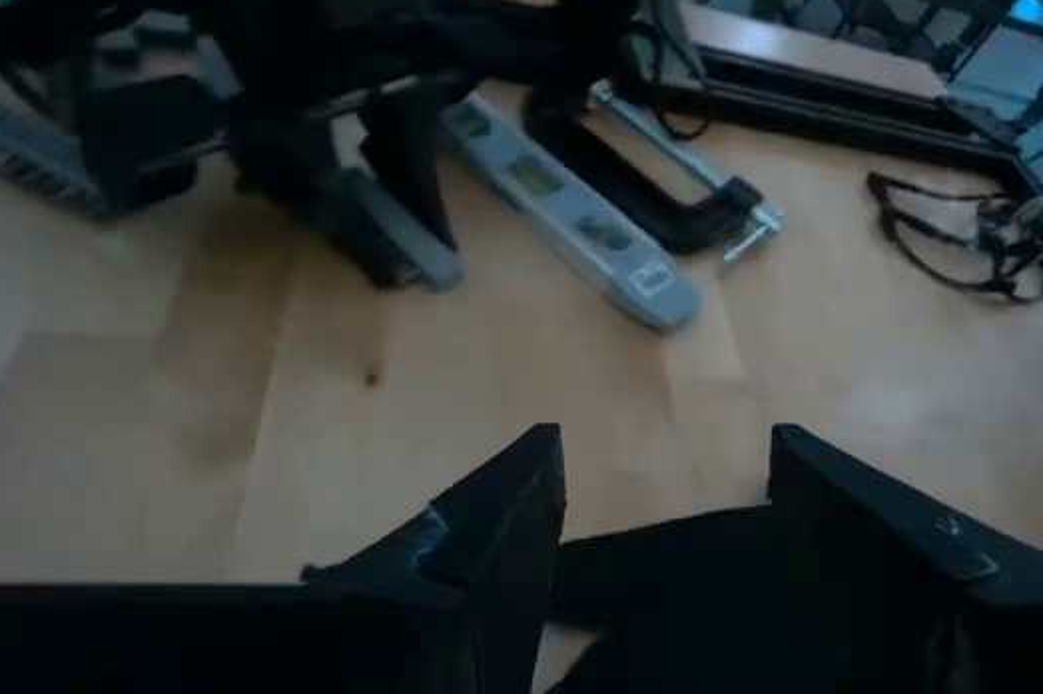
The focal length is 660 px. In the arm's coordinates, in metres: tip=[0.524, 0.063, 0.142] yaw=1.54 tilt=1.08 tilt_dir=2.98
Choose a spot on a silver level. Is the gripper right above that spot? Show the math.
Silver level: pixel (607, 248)
Where the gripper would land: (525, 674)
Offset right in the image ≈ 0.024 m
Offset up in the image ≈ 0.203 m
Image right, in the arm's axes = (cos(yaw), sin(yaw)) = (cos(1.54), sin(1.54)) = (0.031, 1.000)
Image up, in the arm's axes = (-sin(yaw), cos(yaw)) = (-1.000, 0.031)
Move = offset right · image right + offset up · image up = 0.024 · (0.031, 1.000) + 0.203 · (-1.000, 0.031) = (-0.202, 0.030) m
New position = tip + move = (0.524, 0.063) + (-0.202, 0.030) = (0.322, 0.093) m
Length of the move = √((-0.202)² + 0.030²) = 0.204 m
Lined up (within 0.02 m)? 0.204 ≥ 0.02, so no
